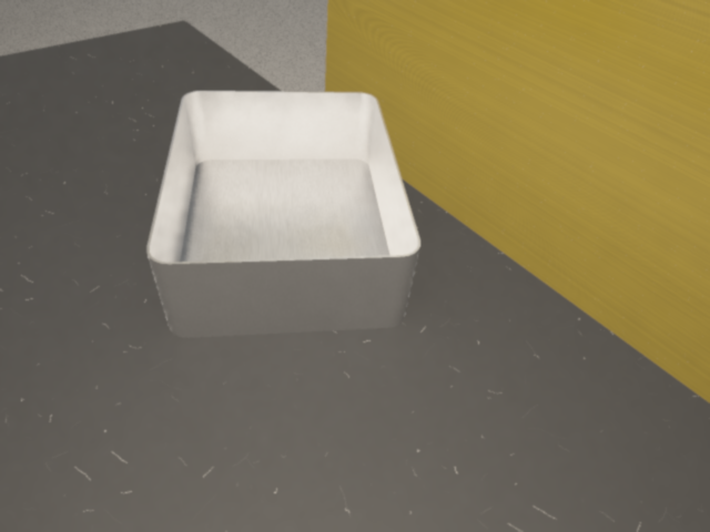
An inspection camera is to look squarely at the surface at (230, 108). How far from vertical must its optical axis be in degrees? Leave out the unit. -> 90
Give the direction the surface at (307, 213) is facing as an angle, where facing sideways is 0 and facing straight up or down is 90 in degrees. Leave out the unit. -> 90
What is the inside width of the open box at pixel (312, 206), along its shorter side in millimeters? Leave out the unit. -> 213
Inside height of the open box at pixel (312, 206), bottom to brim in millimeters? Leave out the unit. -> 90
